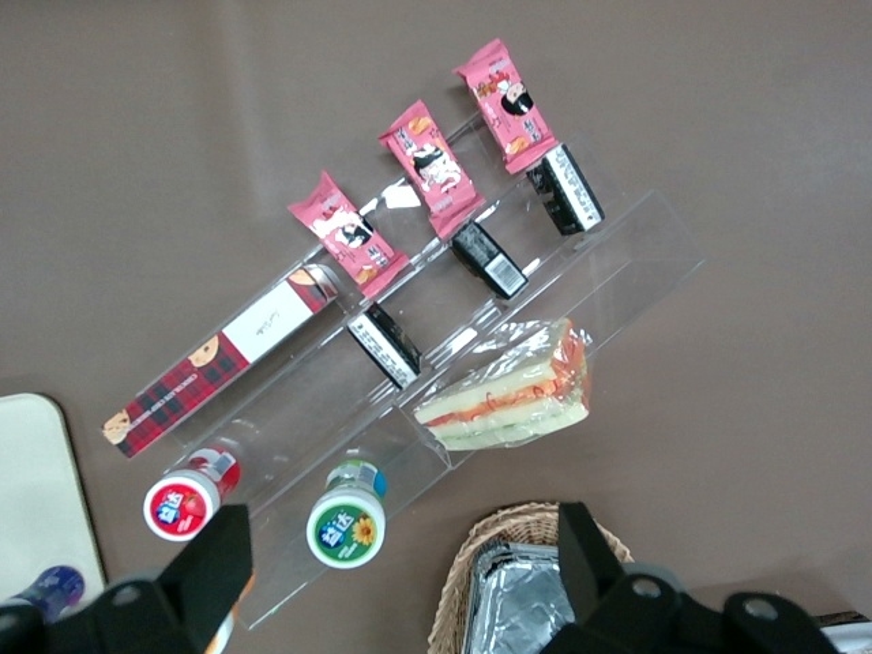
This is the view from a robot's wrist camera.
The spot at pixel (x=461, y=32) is 0 millimetres above the work surface.
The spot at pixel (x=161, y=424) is 111 millimetres above the work surface.
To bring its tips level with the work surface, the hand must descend 441 millimetres.
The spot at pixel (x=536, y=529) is 45 millimetres above the work surface.
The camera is 591 millimetres above the work surface.
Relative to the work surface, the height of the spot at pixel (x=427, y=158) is 69 millimetres.
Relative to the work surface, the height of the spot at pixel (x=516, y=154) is 61 millimetres.
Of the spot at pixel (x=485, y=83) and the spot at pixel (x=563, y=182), the spot at pixel (x=563, y=182) is higher.
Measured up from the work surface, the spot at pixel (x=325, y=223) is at 67 millimetres.
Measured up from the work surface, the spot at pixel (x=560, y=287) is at 0 millimetres.
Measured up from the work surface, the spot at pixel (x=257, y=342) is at 112 millimetres.
